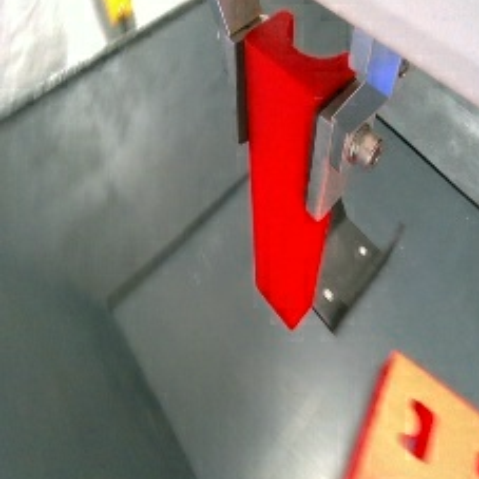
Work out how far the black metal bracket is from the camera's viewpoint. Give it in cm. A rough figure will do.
Looking through the camera, the black metal bracket is about 47 centimeters away.
